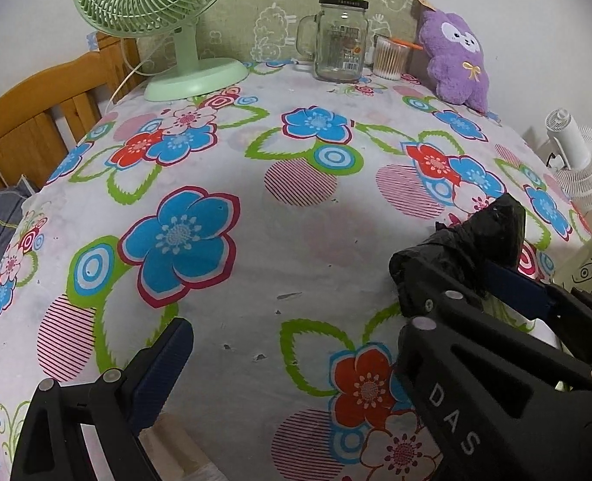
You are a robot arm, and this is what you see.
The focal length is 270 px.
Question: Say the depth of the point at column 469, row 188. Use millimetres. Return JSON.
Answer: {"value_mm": 202}

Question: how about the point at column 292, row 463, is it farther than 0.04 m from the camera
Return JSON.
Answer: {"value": true}

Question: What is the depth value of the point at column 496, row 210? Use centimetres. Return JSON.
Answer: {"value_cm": 12.3}

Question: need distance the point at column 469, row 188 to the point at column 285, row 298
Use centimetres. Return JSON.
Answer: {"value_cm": 19.3}

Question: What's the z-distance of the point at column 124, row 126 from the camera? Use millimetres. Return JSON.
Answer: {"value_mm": 266}

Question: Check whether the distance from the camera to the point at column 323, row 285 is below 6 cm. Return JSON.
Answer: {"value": false}

